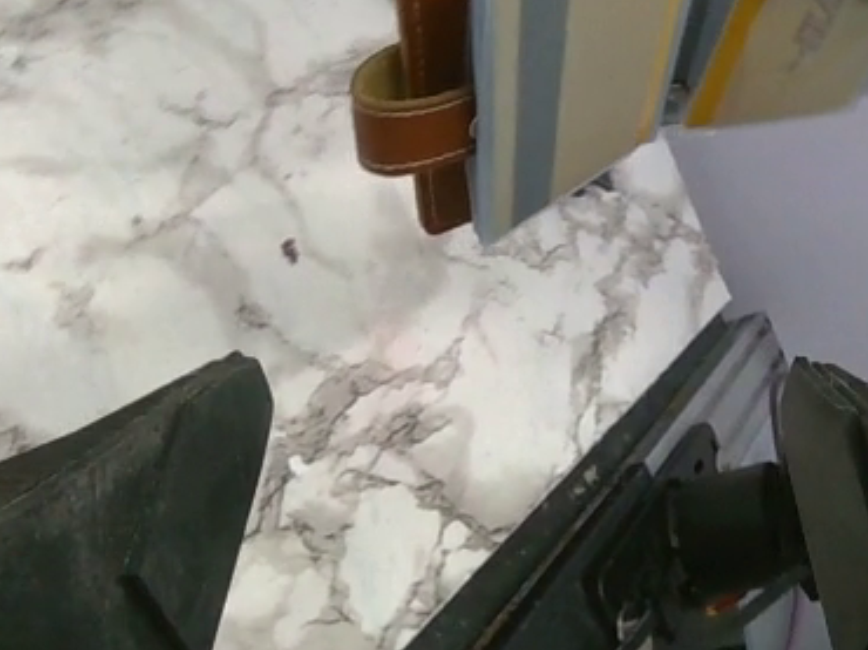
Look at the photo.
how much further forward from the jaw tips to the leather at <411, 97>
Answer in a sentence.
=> Ignoring sideways offset, the leather at <411, 97> is ahead of the fingertips along the approach axis by 6.7 centimeters.
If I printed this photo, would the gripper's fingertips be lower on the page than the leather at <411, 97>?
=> Yes.
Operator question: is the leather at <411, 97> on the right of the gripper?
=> no
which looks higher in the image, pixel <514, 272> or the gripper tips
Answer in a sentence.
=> In the image, pixel <514, 272> appears higher than the gripper tips.
